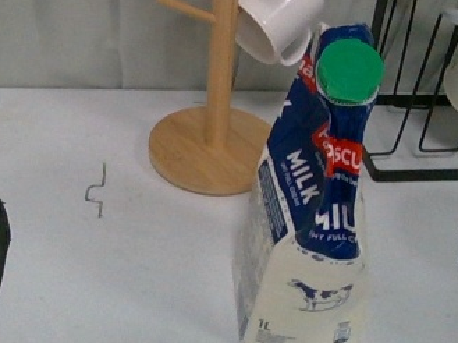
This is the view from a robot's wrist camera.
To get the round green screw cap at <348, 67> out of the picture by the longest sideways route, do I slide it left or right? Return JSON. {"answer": "left"}
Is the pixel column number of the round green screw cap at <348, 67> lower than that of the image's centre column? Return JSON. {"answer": "no"}
